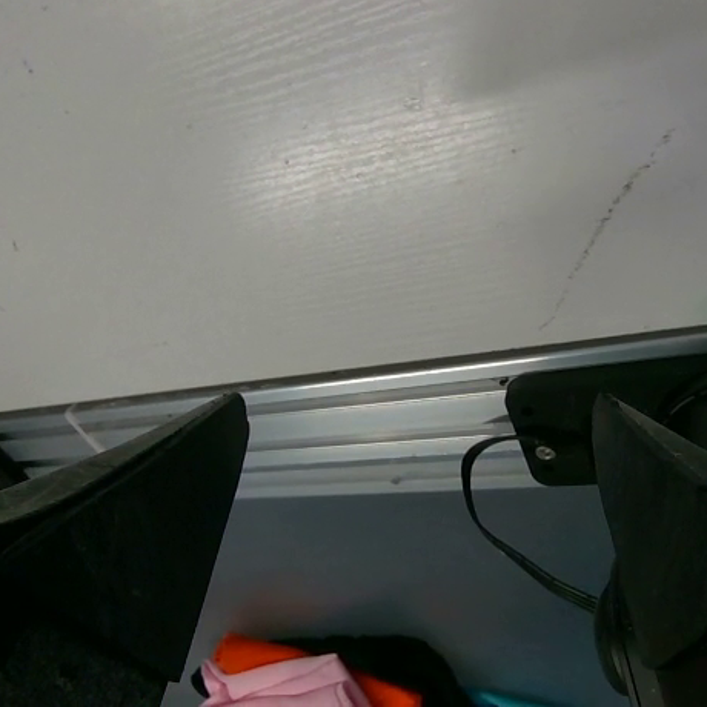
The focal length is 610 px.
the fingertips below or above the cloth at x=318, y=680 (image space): Above.
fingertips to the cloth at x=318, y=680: 0.433 m.
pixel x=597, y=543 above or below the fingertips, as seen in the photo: Below.
